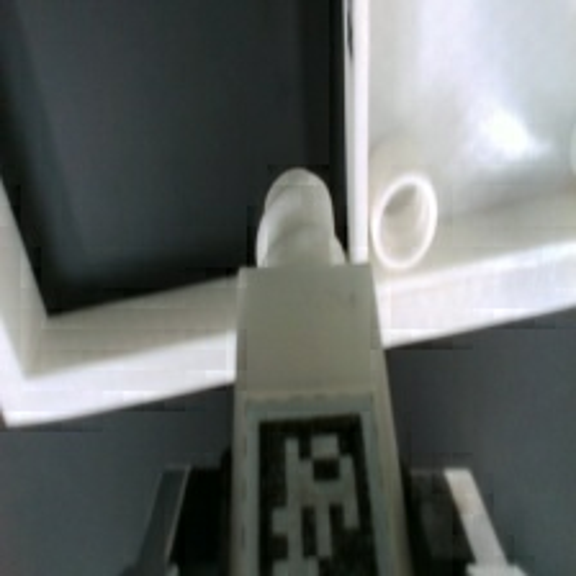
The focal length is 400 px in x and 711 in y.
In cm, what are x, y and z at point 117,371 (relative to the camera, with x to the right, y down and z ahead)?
(-9.9, 2.8, 23.1)

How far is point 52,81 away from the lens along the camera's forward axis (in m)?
0.20

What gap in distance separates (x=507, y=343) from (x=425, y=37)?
14.3 cm

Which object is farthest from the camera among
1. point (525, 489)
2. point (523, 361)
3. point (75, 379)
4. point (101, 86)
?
point (525, 489)

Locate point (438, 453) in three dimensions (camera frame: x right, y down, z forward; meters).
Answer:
(0.112, 0.074, 0.313)

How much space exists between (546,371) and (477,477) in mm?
71

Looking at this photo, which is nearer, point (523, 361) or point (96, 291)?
point (96, 291)

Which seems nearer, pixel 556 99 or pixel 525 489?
pixel 556 99

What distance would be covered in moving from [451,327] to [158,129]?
6.81 inches

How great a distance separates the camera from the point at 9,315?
8.84 inches

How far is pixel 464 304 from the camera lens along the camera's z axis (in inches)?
8.92

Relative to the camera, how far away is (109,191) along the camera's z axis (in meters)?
0.23

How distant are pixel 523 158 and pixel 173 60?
191 mm

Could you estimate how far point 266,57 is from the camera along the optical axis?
8.08 inches

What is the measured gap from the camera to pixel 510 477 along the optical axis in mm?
326

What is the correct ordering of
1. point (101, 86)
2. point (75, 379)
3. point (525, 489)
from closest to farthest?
1. point (101, 86)
2. point (75, 379)
3. point (525, 489)

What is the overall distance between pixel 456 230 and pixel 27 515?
1.101ft

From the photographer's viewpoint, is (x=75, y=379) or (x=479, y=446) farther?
(x=479, y=446)

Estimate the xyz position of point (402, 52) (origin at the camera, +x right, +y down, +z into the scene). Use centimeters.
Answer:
(5.5, -6.5, 20.5)

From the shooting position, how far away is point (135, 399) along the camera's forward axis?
0.772 feet

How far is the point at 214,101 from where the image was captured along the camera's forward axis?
0.21 metres

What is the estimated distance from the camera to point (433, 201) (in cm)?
20.7

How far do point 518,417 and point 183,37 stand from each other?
273 mm
